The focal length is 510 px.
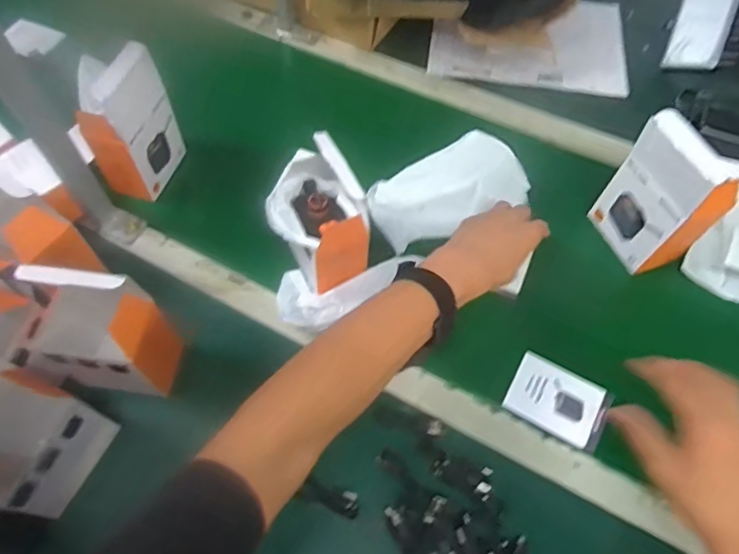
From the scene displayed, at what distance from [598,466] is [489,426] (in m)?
0.110

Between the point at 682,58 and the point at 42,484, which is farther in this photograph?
the point at 682,58

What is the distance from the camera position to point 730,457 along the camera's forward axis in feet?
1.320

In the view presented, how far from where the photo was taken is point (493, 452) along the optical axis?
1.740ft

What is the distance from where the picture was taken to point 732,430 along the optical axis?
407mm

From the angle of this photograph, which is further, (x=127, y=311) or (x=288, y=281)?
(x=288, y=281)

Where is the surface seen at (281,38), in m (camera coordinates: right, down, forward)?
(-0.142, -0.381, 0.815)

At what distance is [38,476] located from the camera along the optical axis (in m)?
0.403

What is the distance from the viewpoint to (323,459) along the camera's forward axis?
19.63 inches

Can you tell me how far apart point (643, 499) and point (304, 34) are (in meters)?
0.759

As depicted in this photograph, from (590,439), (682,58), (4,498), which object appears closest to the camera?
(4,498)

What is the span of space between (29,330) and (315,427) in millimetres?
288

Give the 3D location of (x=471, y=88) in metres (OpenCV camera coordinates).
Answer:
(0.154, -0.289, 0.802)

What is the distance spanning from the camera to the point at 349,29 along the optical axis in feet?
2.532

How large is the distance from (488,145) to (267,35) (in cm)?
42.5

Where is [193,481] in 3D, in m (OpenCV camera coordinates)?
(-0.108, 0.126, 0.309)

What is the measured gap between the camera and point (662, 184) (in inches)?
22.22

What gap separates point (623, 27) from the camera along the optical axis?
834mm

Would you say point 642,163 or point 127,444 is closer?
point 127,444

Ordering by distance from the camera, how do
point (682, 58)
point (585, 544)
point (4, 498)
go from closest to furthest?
point (4, 498), point (585, 544), point (682, 58)

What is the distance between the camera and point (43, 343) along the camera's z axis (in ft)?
1.487

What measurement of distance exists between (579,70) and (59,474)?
83.6 cm

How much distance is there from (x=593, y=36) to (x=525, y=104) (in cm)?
15.1
